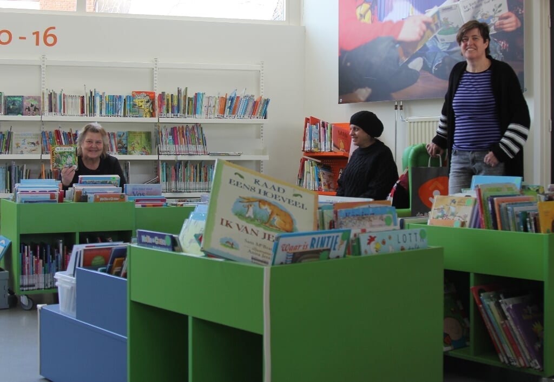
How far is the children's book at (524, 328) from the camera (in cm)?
255.1
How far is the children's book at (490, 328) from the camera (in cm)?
259.0
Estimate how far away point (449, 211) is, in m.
2.760
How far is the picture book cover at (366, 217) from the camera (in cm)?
209.6
